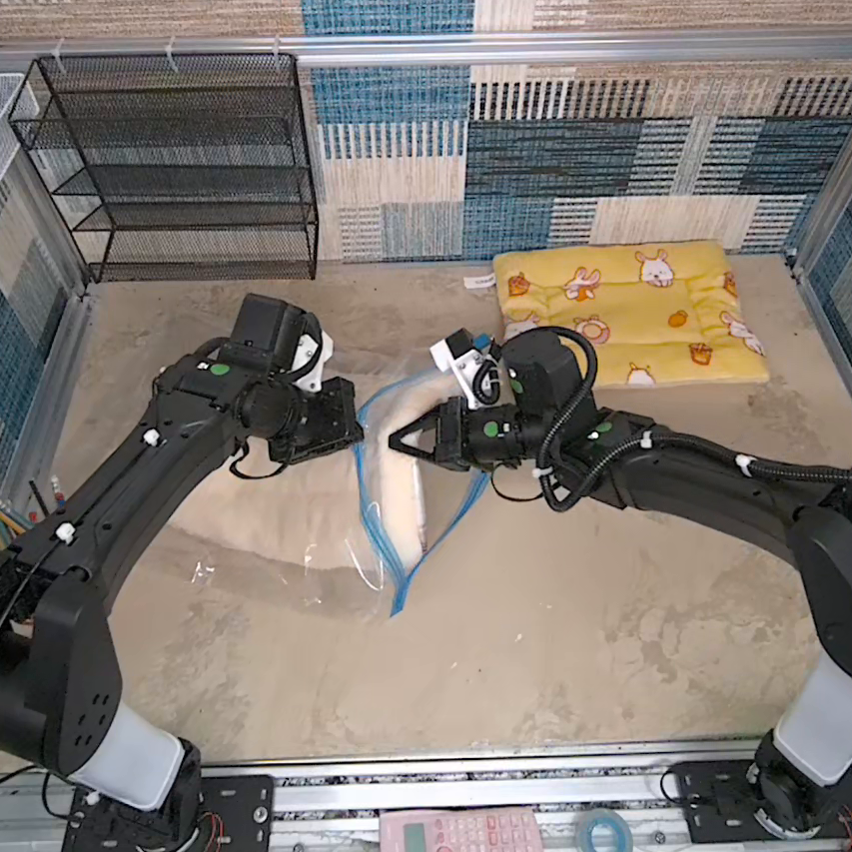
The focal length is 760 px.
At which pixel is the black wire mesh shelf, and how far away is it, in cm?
(164, 168), 110.8 cm
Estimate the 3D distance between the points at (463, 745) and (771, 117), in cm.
90.9
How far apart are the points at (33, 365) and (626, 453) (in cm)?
90.0
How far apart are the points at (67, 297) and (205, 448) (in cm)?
81.2
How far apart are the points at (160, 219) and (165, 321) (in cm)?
15.9
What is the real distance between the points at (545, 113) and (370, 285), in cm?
37.4
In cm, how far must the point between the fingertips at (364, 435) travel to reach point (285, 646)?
25.6
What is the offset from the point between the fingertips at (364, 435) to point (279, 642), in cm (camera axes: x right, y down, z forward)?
-9.7, 23.7, 1.1
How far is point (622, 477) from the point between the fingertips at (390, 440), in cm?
27.7
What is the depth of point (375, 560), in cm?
79.7
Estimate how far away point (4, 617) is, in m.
0.485
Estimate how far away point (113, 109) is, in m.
1.035
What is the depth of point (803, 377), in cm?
109.6
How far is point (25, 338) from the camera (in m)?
1.117
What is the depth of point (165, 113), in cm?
104.3
